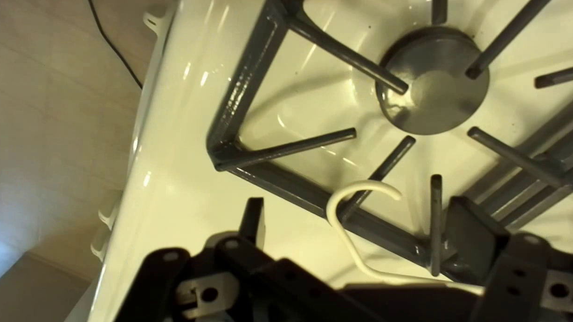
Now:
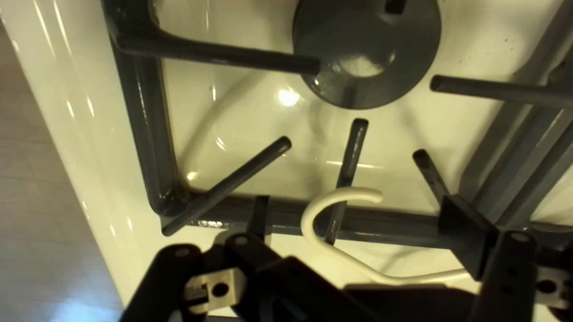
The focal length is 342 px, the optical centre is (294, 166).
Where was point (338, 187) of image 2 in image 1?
[370, 179]
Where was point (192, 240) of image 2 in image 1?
[216, 188]
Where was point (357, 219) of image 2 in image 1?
[360, 215]
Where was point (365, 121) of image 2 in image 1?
[413, 139]
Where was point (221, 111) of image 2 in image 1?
[294, 93]
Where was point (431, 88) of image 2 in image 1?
[468, 134]
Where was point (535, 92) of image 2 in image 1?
[529, 161]
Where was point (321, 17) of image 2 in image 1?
[413, 57]
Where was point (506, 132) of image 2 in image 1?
[488, 187]
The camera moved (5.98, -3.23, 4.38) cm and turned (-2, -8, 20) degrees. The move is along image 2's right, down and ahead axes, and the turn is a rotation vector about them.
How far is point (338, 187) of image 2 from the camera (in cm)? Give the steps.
Same point in image 1: (370, 179)
Lens distortion: small
Without the rotation = (370, 179) rotated by (2, 8, -20) degrees = (419, 131)
Shift in x = 419 − 338 = 81 px
Pixels from centre = 419 − 294 = 125 px
Depth = (focal length × move right − pixels from centre × move ahead) / shift = (342 × 5.98 − 125 × 4.38) / 81 = (2045.16 − 547.5) / 81 = 1497.66 / 81 = 18.5 cm
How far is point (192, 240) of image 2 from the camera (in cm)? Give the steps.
Same point in image 1: (216, 188)
Lens distortion: small
Without the rotation = (216, 188) rotated by (2, 8, -20) degrees = (274, 193)
Shift in x = 274 − 192 = 82 px
Pixels from centre = 274 − 294 = -20 px
Depth = (focal length × move right − pixels from centre × move ahead) / shift = (342 × 5.98 − (-20) × 4.38) / 82 = (2045.16 − (-87.6)) / 82 = 2132.76 / 82 = 26.0 cm
